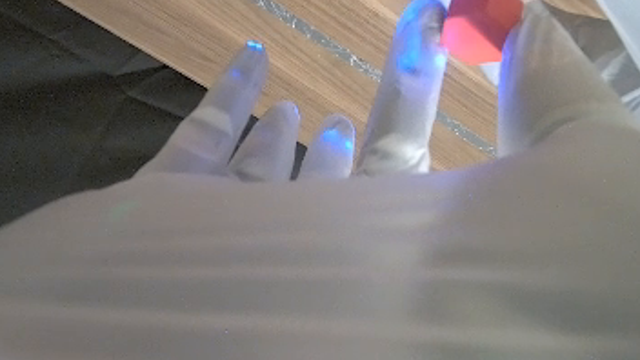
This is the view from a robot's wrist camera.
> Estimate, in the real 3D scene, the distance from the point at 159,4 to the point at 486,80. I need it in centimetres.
33.9cm.
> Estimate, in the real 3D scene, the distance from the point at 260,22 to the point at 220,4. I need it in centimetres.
4.2cm.
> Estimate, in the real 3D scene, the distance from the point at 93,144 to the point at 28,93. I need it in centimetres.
9.6cm.
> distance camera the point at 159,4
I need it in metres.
0.425m.
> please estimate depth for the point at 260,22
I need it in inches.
15.2in.
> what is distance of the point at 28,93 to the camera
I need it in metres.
0.513m.
